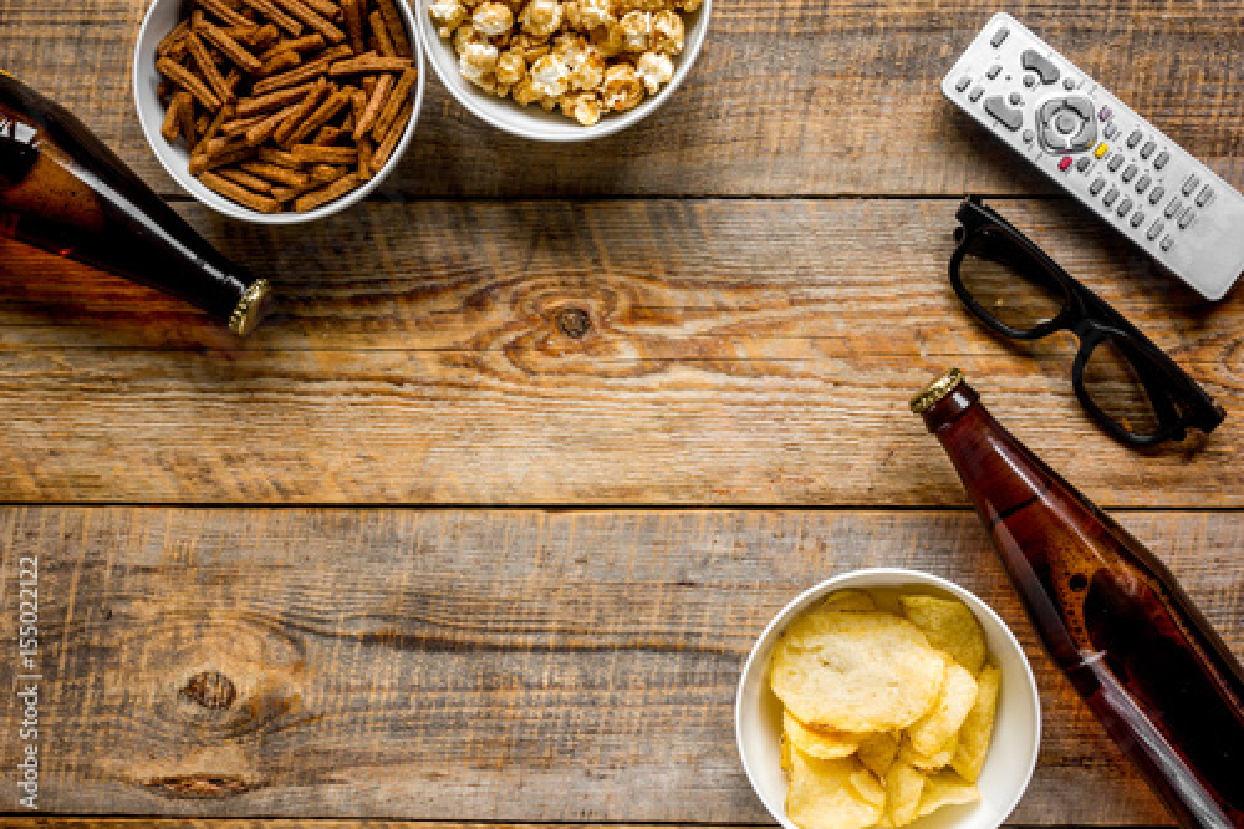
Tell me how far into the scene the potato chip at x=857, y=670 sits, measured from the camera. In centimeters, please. The potato chip at x=857, y=670 has a depth from the camera of 56 cm.
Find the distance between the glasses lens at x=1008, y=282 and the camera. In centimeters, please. Judging by eye, the glasses lens at x=1008, y=282 is 60 cm from the camera.
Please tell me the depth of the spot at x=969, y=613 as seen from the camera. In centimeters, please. The range from the camera to the spot at x=969, y=613 is 57 cm.
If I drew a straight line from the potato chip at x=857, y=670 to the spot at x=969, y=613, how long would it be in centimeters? A string stretched from the potato chip at x=857, y=670 to the spot at x=969, y=613 would measure 6 cm.
